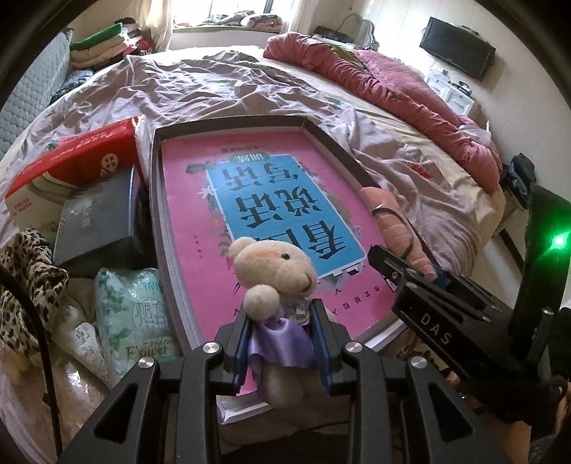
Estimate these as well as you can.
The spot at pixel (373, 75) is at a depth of 657 millimetres.
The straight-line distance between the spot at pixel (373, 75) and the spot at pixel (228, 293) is 1016 millimetres.
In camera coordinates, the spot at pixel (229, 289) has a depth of 156 millimetres.
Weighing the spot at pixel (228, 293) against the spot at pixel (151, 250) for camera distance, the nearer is the spot at pixel (151, 250).
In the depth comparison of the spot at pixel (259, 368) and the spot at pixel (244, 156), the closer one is the spot at pixel (259, 368).
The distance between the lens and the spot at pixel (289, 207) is 213 millimetres.
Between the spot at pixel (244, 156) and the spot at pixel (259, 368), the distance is 234 millimetres.
